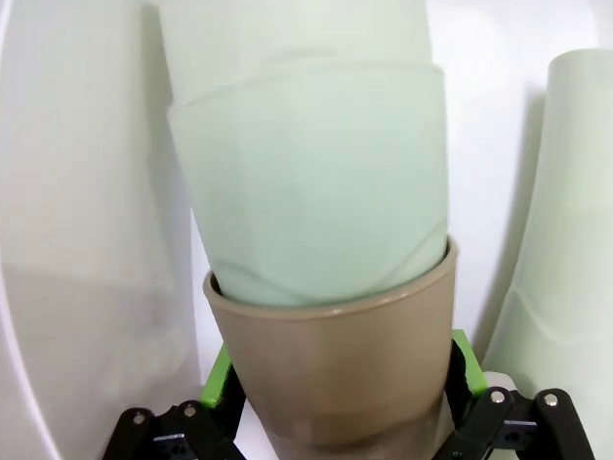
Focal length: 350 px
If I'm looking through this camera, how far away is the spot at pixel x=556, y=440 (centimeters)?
6.3 cm.
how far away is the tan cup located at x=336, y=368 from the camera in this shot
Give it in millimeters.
78 mm.
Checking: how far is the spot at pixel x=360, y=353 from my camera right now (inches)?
3.0 in.
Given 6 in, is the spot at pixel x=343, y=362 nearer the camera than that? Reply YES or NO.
YES.
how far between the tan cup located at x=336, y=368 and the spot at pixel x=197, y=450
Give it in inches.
1.7 in.
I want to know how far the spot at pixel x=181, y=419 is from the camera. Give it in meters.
0.086 m.
